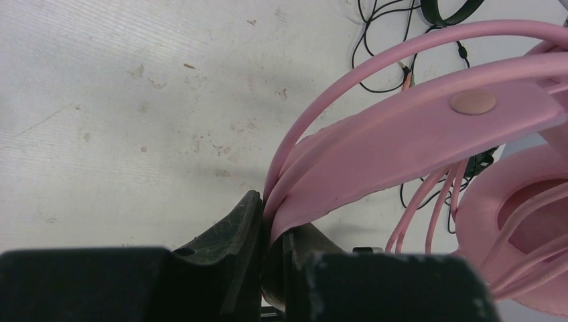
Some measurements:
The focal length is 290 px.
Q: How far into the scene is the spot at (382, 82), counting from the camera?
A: It's roughly 45.5 cm from the lens.
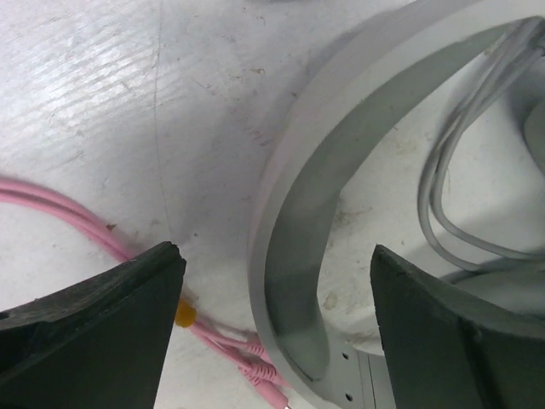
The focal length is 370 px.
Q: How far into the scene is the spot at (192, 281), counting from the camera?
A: It's roughly 16.8 cm from the lens.
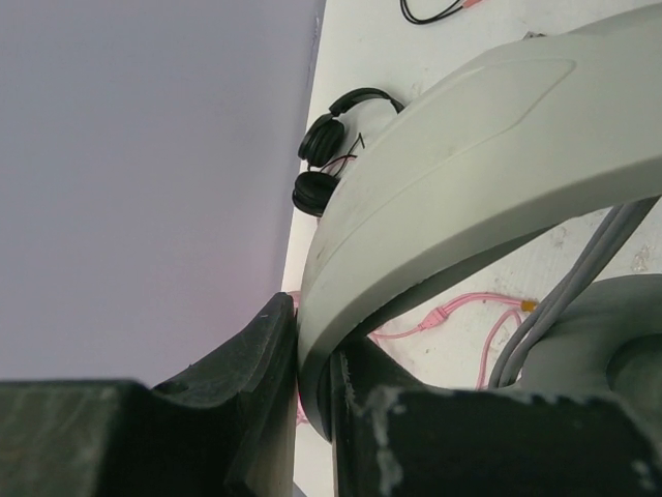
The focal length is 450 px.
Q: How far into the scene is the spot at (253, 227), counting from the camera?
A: It's roughly 68.4 cm from the lens.
